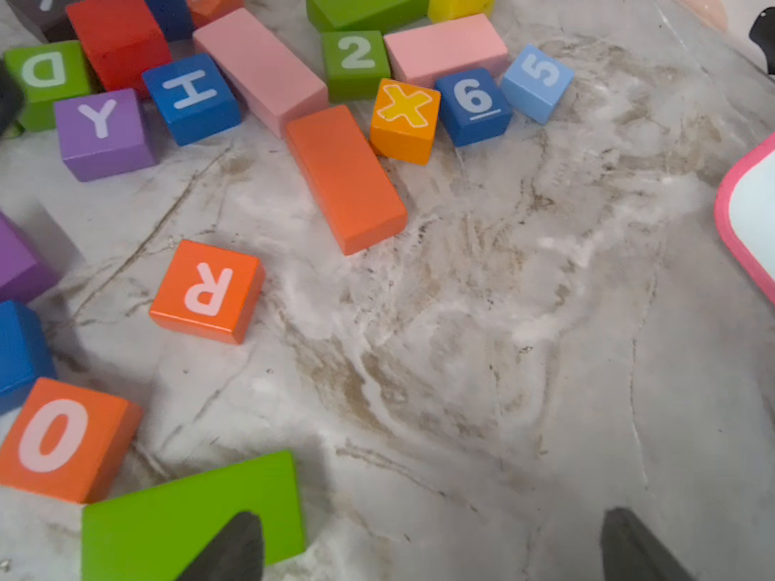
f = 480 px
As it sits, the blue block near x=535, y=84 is 0.6 inches tall.
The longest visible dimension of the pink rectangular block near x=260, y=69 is 2.5 inches.
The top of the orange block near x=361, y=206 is 0.6 inches above the work surface.
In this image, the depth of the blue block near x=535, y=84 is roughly 9.6 inches.
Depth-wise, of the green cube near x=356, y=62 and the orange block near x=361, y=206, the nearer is the orange block.
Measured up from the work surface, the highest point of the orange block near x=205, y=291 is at 0.6 inches.
